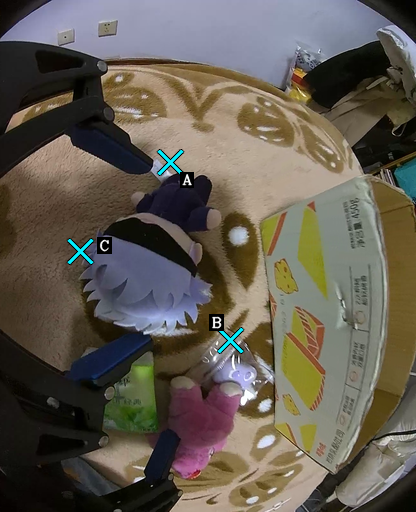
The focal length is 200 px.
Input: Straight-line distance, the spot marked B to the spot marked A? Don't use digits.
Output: seventeen centimetres
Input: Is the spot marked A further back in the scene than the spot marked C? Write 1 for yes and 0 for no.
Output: 1
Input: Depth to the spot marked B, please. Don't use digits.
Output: sixteen centimetres
